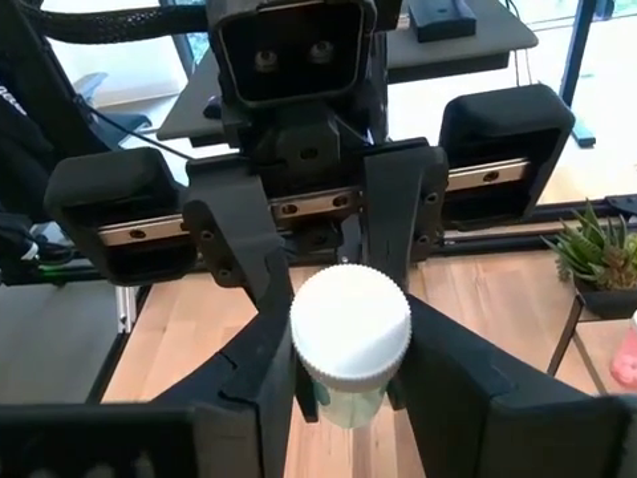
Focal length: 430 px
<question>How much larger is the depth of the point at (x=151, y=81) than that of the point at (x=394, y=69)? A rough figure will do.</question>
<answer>approximately 237 centimeters</answer>
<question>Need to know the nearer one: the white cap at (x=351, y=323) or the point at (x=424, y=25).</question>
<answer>the white cap at (x=351, y=323)</answer>
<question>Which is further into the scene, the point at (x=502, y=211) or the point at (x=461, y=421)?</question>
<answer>the point at (x=502, y=211)</answer>
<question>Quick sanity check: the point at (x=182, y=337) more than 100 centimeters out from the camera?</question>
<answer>nope</answer>
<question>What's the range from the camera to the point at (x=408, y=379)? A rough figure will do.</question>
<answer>approximately 9 centimeters</answer>
